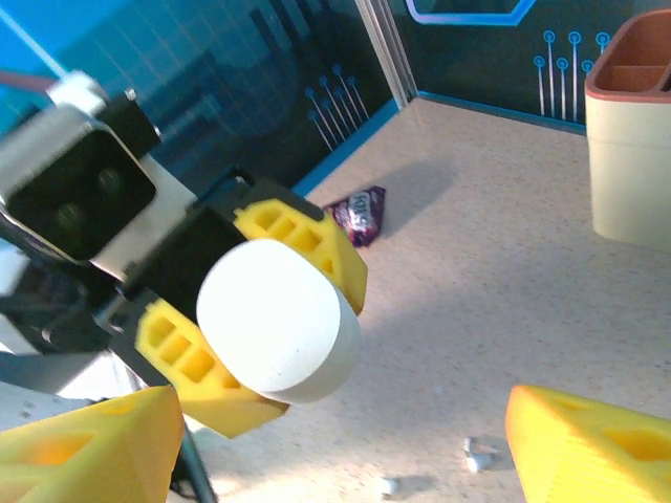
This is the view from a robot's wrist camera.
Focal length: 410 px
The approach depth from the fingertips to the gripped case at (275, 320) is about 1.3 inches.
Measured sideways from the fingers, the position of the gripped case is 0.8 inches left.
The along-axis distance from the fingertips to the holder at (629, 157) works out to 12.3 inches.
